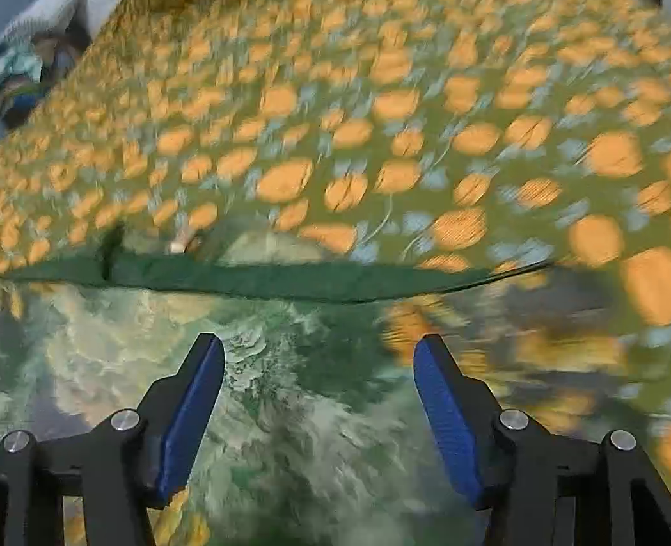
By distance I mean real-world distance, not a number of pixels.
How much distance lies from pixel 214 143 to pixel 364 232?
260 millimetres

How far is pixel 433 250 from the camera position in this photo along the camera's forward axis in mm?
267

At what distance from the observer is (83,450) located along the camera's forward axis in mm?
64

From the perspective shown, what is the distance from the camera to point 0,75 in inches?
49.92

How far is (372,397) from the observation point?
188mm

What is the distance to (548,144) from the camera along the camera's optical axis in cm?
29.9

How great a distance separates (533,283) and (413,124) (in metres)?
0.21

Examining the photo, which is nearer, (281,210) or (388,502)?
(388,502)

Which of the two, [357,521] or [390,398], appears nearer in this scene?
[357,521]

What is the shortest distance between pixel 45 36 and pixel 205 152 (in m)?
2.08

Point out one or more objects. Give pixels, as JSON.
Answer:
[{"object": "dark green hem", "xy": [286, 281]}]

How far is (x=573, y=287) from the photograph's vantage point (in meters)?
0.22

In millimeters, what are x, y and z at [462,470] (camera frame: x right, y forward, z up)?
(27, 73, -42)

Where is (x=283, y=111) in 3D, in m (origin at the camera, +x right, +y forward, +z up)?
(-0.061, 0.445, 0.193)

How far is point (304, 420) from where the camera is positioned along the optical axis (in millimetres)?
190

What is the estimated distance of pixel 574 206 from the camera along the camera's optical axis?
0.839 feet

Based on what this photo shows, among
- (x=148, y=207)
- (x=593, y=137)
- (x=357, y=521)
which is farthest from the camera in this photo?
(x=148, y=207)

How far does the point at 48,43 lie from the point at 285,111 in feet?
6.93
